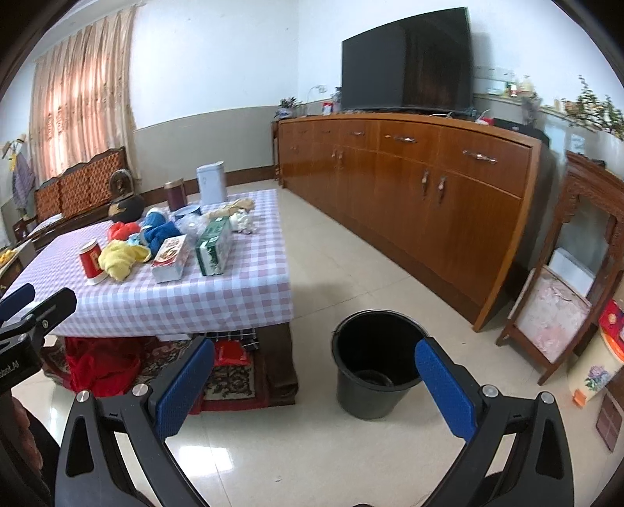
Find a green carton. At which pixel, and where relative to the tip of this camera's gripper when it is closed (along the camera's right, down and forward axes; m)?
(213, 250), offset (-0.157, -0.066, 0.216)

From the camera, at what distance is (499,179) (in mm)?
582

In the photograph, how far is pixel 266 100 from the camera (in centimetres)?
236.8

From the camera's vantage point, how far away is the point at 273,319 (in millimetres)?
415

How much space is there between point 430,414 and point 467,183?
0.794 meters

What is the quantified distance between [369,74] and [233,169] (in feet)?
6.570

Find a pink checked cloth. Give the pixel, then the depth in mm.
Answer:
(250, 289), 364 mm

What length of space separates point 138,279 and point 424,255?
3.510 ft

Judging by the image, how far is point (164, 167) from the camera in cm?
225.8

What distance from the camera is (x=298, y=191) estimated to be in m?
2.220

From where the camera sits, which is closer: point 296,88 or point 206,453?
point 206,453

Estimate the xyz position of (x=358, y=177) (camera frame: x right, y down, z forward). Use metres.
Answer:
(0.256, -0.535, 1.315)

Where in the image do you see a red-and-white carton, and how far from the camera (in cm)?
[170, 259], 35.1 cm

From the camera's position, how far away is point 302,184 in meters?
2.085

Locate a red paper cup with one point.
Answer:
(91,266)

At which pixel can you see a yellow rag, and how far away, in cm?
(120, 257), 35.5 cm

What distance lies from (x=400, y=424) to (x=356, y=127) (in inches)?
55.18

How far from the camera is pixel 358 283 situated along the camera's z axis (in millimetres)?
1106

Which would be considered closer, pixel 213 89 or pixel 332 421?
pixel 332 421

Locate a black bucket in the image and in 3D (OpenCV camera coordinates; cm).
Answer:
[376, 365], at (19.1, 29.7, 68.1)

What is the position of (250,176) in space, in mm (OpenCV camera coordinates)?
(-817, -1178, 2826)

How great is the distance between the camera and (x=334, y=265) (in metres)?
1.237

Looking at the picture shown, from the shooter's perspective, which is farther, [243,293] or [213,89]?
[213,89]
